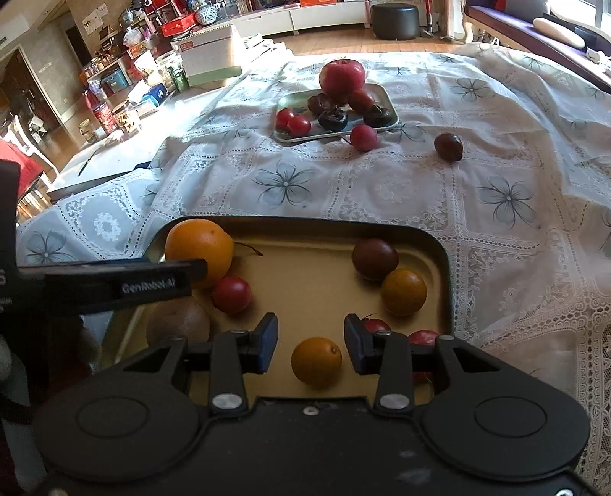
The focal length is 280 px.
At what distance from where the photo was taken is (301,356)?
0.19 m

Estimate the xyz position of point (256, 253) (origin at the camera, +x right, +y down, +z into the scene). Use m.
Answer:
(-0.057, 0.002, 0.289)

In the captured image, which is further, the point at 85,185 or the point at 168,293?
the point at 85,185

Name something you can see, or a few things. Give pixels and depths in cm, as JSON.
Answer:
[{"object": "tray", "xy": [443, 252], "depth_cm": 21.7}]

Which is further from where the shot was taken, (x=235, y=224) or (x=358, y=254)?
(x=235, y=224)

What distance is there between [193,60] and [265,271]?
987 millimetres

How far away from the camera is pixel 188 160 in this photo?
415 mm

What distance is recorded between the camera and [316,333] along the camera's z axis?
0.765 ft

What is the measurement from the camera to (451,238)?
25.0 centimetres

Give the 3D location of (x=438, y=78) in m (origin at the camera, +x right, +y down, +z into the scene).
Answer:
(0.227, -0.313, 0.406)

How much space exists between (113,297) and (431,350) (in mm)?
133

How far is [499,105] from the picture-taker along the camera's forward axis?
0.32 metres

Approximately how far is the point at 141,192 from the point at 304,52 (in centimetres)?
204.1

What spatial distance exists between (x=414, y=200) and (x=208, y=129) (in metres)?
0.43

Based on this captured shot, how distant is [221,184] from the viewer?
34.8 centimetres

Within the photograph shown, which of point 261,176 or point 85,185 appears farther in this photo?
point 85,185

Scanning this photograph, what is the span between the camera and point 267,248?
291 millimetres

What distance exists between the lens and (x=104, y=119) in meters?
0.89
